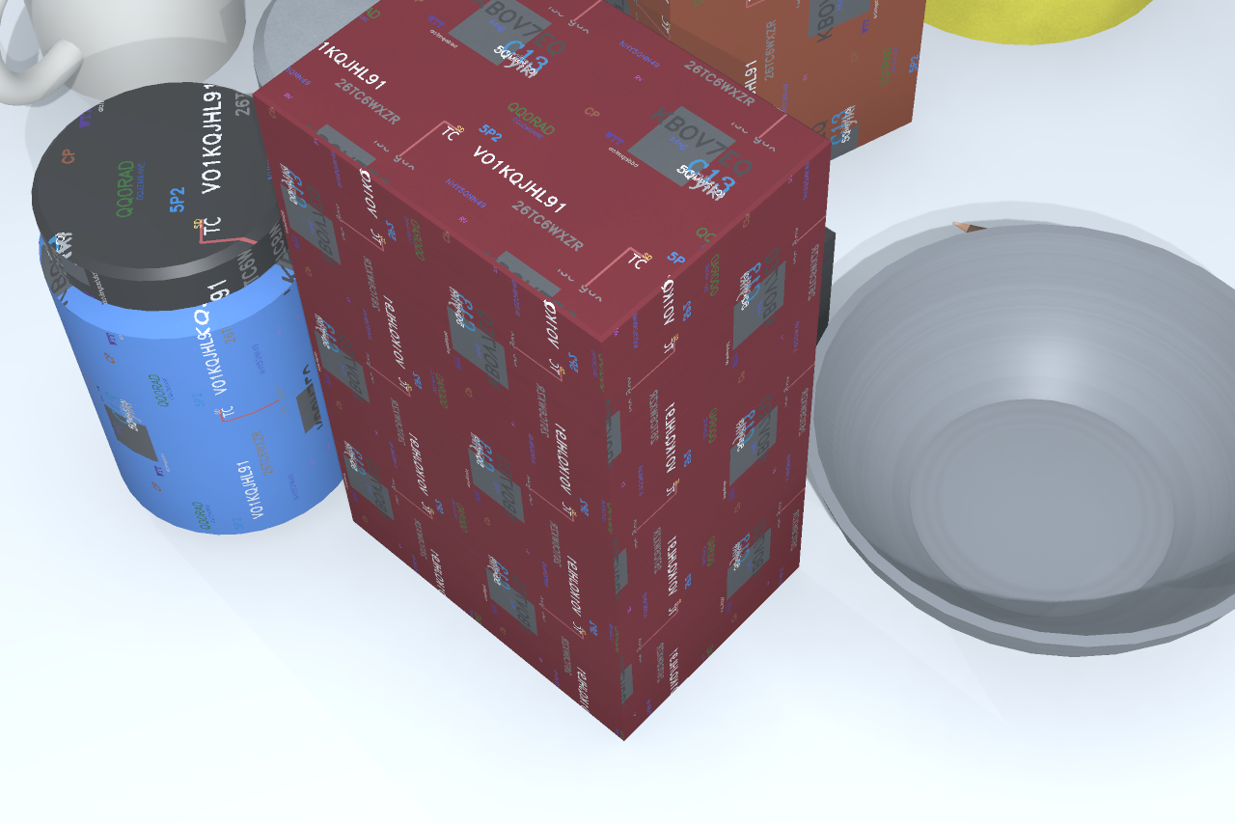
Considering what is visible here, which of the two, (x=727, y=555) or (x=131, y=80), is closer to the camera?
(x=727, y=555)

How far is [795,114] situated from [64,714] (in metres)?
0.264

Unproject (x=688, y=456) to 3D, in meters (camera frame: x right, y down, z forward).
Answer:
(0.015, 0.010, 0.464)

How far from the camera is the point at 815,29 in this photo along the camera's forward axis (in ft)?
1.956

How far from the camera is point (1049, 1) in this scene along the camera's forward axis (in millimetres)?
659

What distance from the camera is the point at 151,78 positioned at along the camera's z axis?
0.664m

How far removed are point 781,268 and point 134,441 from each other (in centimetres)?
18.7

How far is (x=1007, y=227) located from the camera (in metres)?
0.574

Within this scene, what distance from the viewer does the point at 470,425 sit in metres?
0.473

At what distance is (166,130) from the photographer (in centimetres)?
51.0

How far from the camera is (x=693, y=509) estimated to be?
48.3 centimetres

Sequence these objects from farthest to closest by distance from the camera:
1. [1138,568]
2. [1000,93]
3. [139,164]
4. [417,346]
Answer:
[1000,93]
[1138,568]
[139,164]
[417,346]

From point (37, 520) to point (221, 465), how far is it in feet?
0.230

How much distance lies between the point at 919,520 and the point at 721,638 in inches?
2.51

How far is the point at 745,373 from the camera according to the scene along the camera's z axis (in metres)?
0.463

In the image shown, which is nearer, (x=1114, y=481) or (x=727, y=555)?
(x=727, y=555)

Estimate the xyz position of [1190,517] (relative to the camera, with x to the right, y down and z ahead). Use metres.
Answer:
(0.150, 0.028, 0.560)
